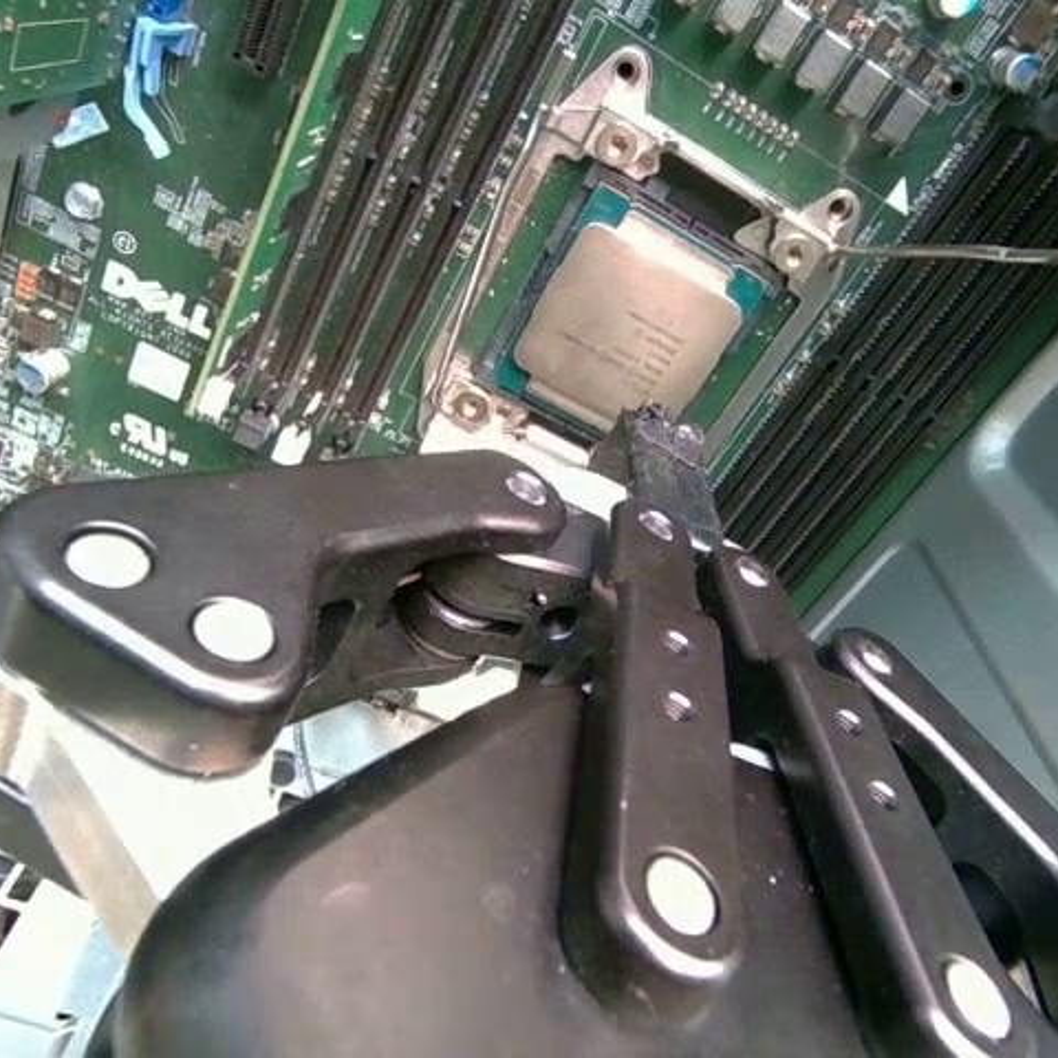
Prompt: From this photo, how wide is the cpu @ <627, 331>? Reply in plain English.
Response: 1.7 in or so.

